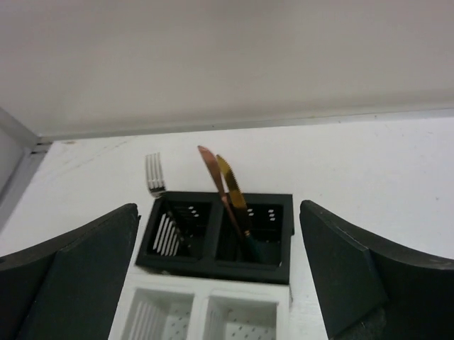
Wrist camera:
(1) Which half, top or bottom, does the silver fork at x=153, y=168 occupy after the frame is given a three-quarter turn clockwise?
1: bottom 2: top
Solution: 1
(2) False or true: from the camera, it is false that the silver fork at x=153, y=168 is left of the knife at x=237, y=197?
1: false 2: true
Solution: 1
